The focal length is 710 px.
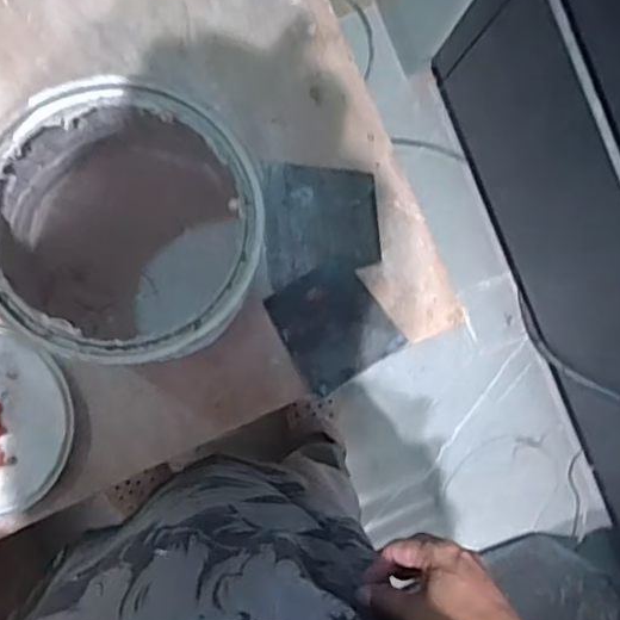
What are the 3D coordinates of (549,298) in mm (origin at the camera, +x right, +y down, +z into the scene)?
(428, -18, 1277)

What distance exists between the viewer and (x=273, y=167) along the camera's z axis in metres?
0.61

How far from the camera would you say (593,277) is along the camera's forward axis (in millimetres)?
1107

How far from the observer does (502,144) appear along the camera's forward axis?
1235mm

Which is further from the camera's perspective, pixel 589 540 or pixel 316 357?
pixel 589 540

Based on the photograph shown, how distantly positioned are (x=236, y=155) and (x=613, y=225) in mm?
752

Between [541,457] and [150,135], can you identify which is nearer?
[150,135]

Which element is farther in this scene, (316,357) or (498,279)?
(498,279)

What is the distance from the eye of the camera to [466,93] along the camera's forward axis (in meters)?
1.28

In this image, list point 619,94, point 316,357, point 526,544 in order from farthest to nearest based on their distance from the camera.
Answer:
1. point 526,544
2. point 619,94
3. point 316,357

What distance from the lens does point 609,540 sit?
137.3 cm

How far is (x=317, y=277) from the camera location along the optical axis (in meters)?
0.61

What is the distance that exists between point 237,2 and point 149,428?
1.199ft

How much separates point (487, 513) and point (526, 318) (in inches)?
15.21

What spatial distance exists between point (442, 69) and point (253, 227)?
101.6cm

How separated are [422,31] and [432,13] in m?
0.05

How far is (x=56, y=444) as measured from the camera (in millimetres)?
562

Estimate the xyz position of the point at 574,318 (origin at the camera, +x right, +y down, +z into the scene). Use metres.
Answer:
(0.448, 0.017, 1.208)

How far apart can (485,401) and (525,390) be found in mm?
80

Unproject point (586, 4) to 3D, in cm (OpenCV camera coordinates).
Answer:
(33.6, -37.0, 89.0)

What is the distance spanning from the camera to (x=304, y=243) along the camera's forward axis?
2.005ft

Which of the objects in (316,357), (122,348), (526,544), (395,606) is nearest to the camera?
(122,348)

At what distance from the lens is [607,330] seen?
1116 millimetres
